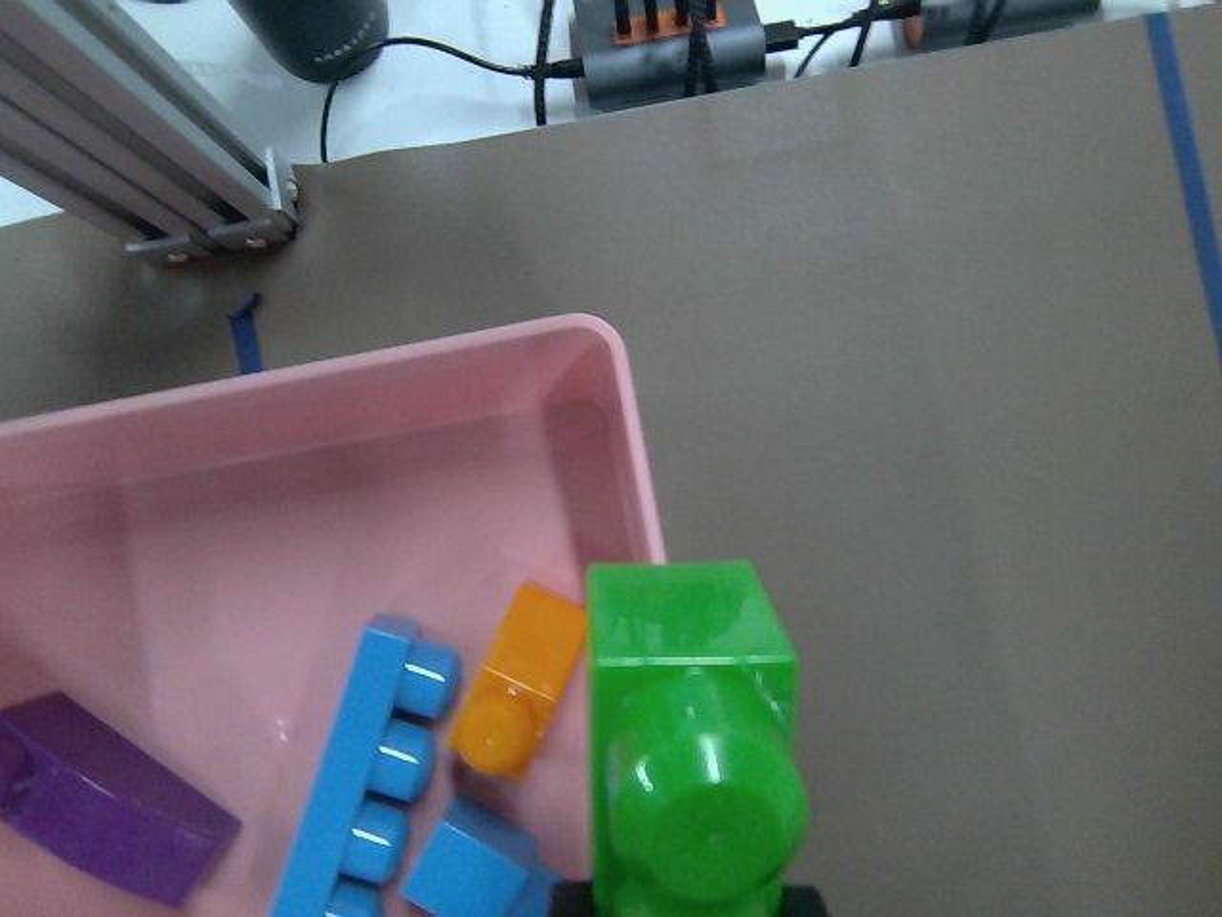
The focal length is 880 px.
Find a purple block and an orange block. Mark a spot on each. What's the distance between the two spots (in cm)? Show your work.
Purple block: at (83, 791), depth: about 32.4 cm
Orange block: at (537, 648), depth: about 33.0 cm
Difference in the image plane: about 17.5 cm
Depth difference = 33.0 - 32.4 = 0.6 cm
Distance = sqrt(difference in the image plane^2 + depth difference^2) = sqrt(17.5^2 + 0.6^2) = 17.5 cm
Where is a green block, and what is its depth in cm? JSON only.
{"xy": [697, 797], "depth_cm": 10.5}
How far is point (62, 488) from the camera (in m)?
0.362
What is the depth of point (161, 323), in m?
0.375
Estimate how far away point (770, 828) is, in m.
0.107
